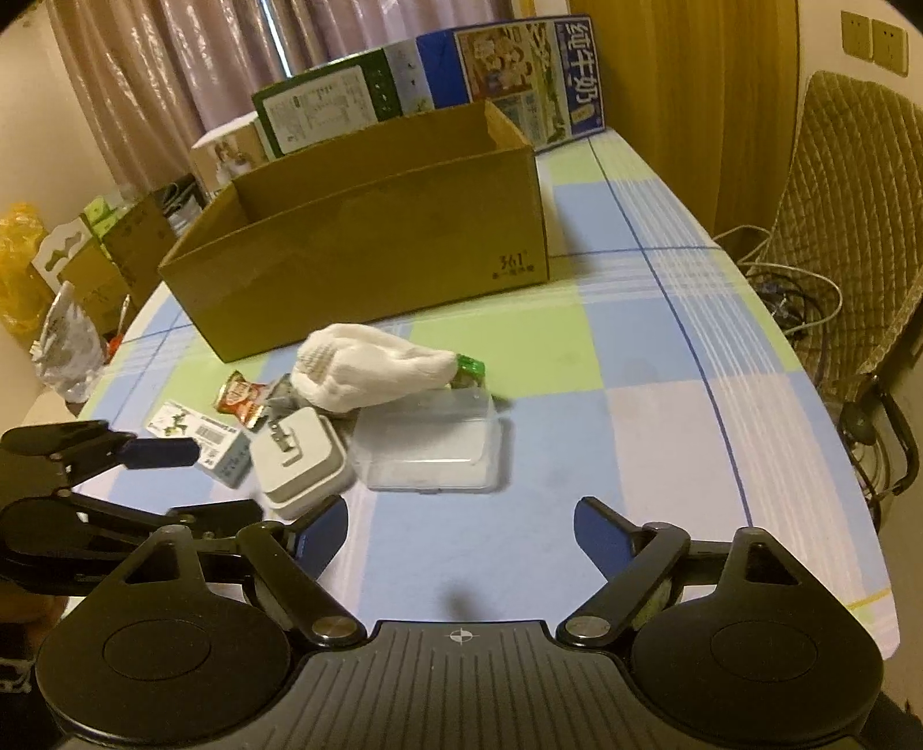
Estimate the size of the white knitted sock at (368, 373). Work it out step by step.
True size: about 7.9 cm
Endpoints: (297, 352), (420, 390)
Size in pixels = sqrt((420 - 297)^2 + (390 - 352)^2) = 129 px
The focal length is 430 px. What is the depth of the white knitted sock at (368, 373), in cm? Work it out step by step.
Distance = focal length * true size / size in pixels = 430 * 7.9 / 129 = 26.3 cm
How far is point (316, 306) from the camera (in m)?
0.364
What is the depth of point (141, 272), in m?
1.063
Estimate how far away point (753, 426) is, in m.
0.238
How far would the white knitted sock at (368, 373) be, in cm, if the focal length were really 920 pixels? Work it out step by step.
Distance = focal length * true size / size in pixels = 920 * 7.9 / 129 = 56.3 cm
